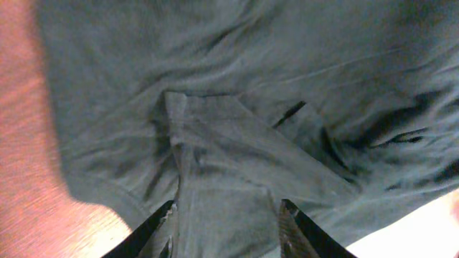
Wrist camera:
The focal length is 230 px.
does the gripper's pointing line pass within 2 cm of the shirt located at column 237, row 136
no

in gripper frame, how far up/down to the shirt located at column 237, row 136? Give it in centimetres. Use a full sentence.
For the arm to point straight at the shirt located at column 237, row 136, its up/down shift in the tool frame is 3.0 cm down.

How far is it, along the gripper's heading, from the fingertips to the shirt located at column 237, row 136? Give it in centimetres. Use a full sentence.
The forward distance from the fingertips along the tool axis to the shirt located at column 237, row 136 is 12.3 cm.

